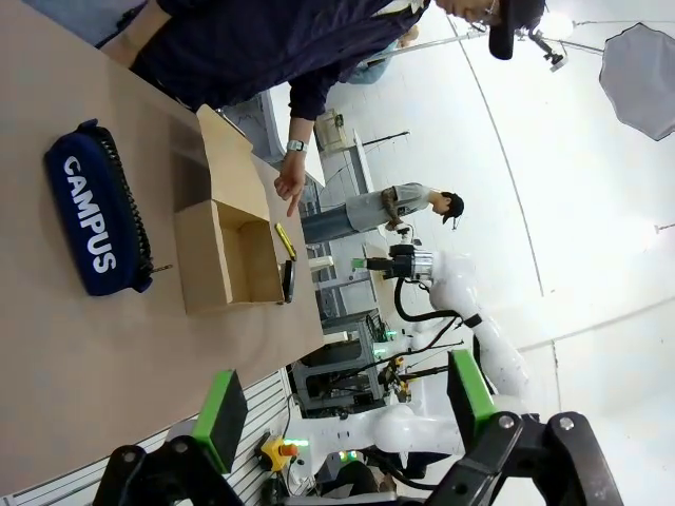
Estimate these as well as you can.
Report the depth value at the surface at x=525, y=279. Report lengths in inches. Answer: 151.9 in
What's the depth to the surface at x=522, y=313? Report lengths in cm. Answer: 384.9 cm
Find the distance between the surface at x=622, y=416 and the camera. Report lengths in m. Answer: 3.214 m
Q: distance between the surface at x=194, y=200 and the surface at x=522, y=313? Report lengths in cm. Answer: 396.0 cm
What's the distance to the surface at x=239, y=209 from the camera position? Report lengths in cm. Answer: 71.4 cm
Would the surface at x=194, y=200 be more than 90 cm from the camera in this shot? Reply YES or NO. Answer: NO
